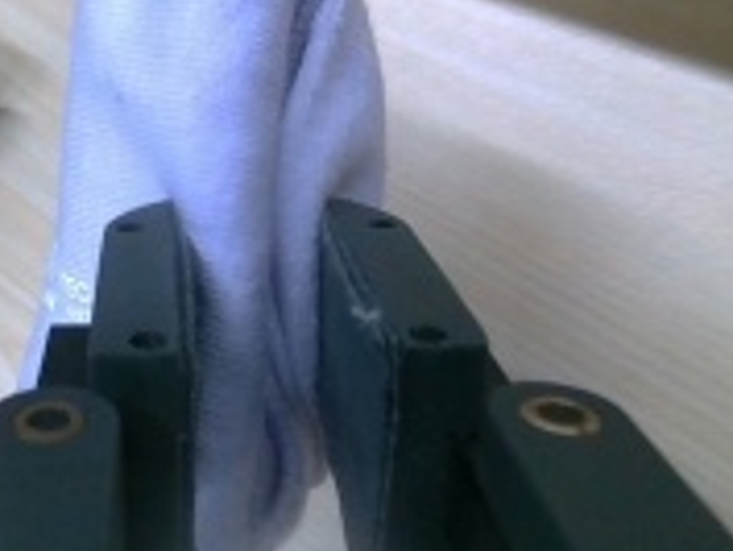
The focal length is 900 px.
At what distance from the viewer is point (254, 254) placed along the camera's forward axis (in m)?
0.097

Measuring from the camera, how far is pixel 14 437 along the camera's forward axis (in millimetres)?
64

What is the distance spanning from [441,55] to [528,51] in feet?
0.056

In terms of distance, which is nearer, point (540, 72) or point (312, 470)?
point (312, 470)

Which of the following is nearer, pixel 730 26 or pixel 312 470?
pixel 312 470

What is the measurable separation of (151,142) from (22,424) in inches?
1.62

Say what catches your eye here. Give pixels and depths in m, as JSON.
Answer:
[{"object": "cloth", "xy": [225, 80], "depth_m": 0.094}]

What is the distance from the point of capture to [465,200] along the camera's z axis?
0.182m

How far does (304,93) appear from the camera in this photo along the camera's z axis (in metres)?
0.104

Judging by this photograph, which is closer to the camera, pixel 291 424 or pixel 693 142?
pixel 291 424

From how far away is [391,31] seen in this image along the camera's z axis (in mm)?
190

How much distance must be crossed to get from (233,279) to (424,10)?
109mm

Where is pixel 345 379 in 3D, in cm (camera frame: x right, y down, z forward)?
(-0.2, 1.0, 9.0)

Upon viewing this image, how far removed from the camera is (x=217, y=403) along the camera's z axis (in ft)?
0.312

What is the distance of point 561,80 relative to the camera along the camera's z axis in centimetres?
17.6

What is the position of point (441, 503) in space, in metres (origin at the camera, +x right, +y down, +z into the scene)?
(0.006, 0.019, 0.081)

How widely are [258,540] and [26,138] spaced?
0.543ft

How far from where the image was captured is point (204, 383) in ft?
0.311
